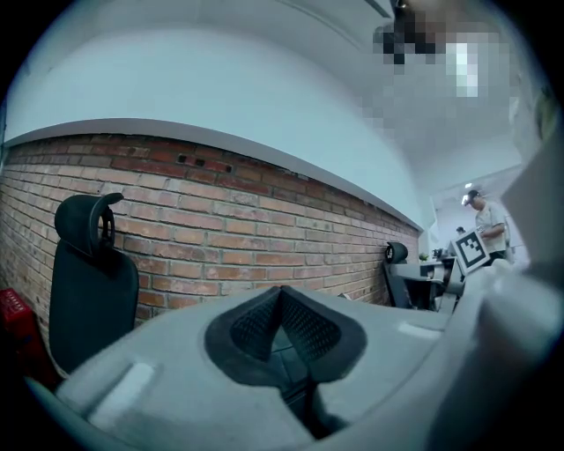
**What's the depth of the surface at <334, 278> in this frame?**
26.2 in.

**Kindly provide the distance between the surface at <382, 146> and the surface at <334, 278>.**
55.9 in.

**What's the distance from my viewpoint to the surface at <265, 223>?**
21.3 in.

